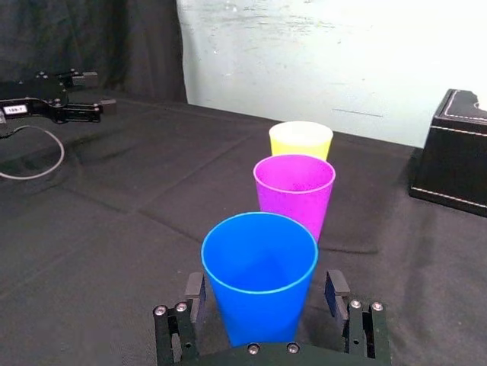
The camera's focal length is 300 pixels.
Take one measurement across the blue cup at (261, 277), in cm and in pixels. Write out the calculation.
Physical size ≈ 5.4 cm
Opposite edges: (210, 282), (312, 273)
Size in pixels = √((312 − 210)² + (282 − 273)²) = 102 px
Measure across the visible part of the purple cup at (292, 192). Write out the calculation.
Physical size ≈ 5.5 cm
Opposite edges: (257, 184), (328, 202)
Size in pixels = √((328 − 257)² + (202 − 184)²) = 73 px
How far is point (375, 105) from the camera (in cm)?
70.2
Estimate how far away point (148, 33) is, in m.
0.857
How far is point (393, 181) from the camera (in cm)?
37.4
